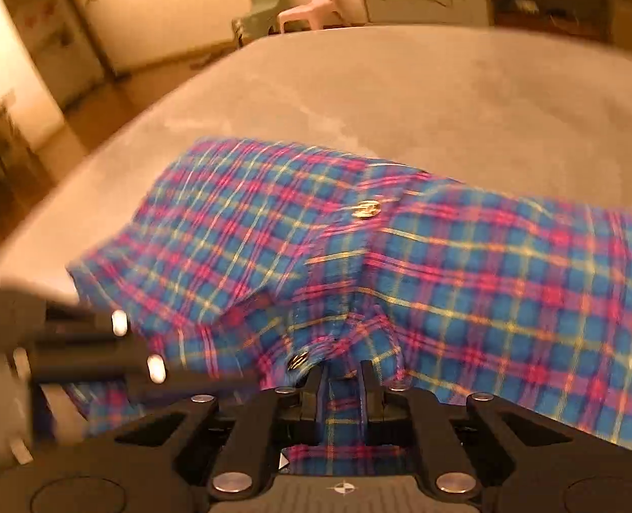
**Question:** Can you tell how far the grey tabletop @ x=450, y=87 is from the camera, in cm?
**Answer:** 35.6 centimeters.

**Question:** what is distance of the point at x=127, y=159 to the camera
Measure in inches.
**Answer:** 19.7 inches.

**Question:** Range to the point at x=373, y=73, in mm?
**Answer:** 425 millimeters.

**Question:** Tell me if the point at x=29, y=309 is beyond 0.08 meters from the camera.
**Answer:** Yes.

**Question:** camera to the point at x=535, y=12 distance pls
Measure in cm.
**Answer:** 120.6 centimeters.

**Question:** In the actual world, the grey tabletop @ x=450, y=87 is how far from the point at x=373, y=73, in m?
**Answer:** 0.107 meters.

